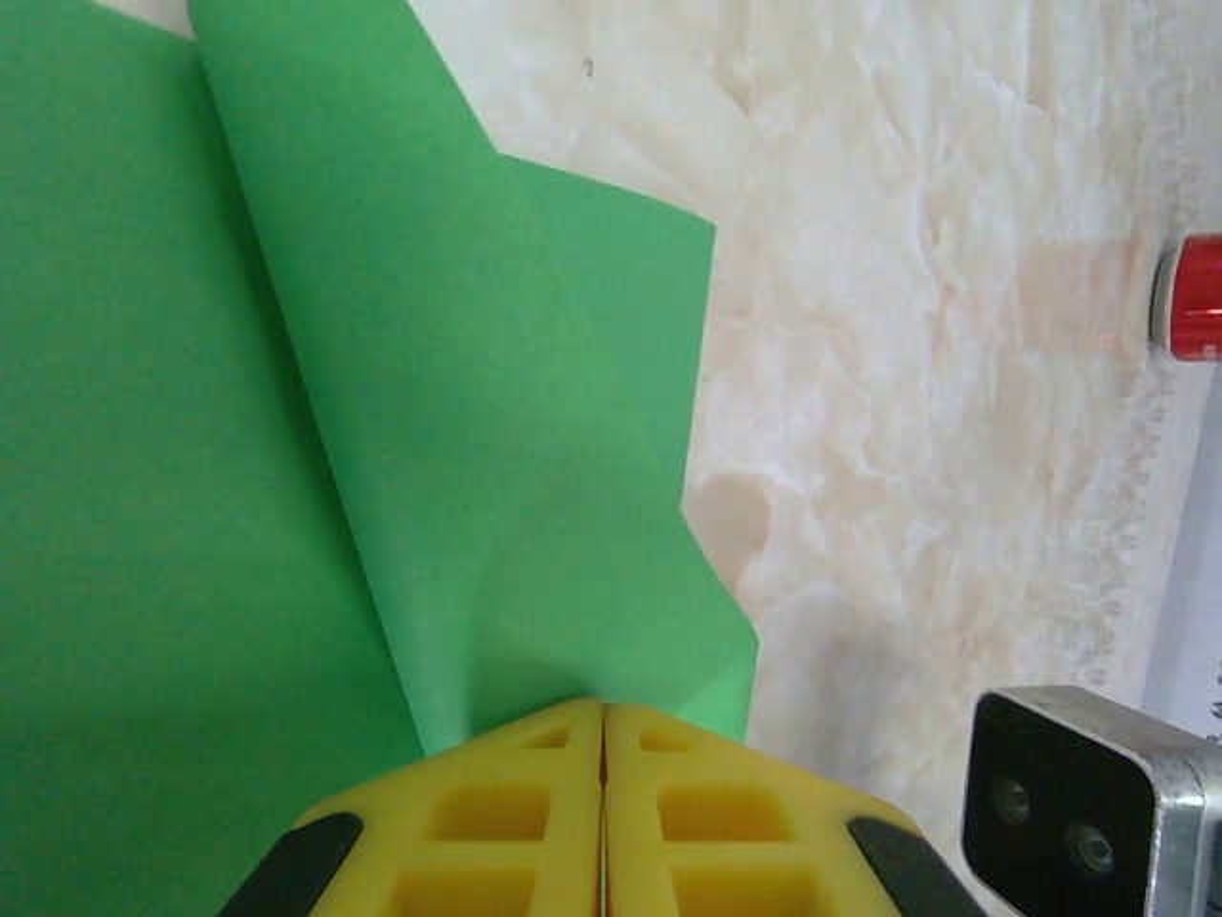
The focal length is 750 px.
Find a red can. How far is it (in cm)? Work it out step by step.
Position in the image: (1186, 323)
Edge pixels: (1186, 237), (1186, 360)
Size in pixels = 360 - 237 = 123 px
Physical size ≈ 6.2 cm
Distance = focal length · physical size / size in pixels = 750 · 6.2 / 123 = 37.8 cm
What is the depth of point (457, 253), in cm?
7.4
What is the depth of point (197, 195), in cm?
7.1
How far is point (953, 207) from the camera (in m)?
0.194
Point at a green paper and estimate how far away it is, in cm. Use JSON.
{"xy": [493, 314], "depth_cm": 7.7}
